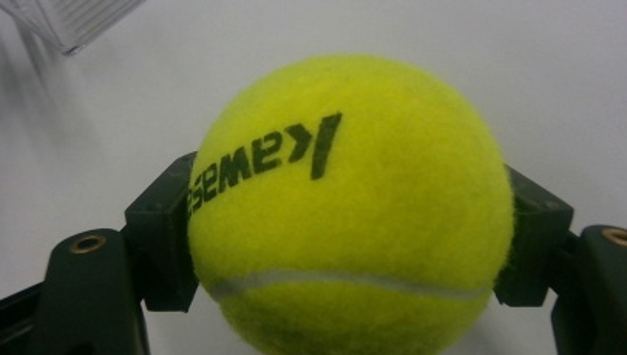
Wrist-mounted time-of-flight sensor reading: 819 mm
which is deeper the surface at <124, 253> or the surface at <36, 111> surface at <36, 111>
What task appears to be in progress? Grasping a tennis ball.
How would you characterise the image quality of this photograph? The image is somewhat soft and grainy, with fairly dim lighting.
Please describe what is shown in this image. The image shows a yellow-green tennis ball with dark lettering positioned between the dark jaws of a gripper above a pale surface, with part of a clear plastic object visible in the upper left corner.
The surface at <0, 147> or the surface at <535, 341>: which one is nearer the camera? surface at <535, 341>
Estimate the distance between the camera and the ball at <351, 207>. Answer in mm. Number only. 50
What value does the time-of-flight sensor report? The time-of-flight sensor reports 819 mm.
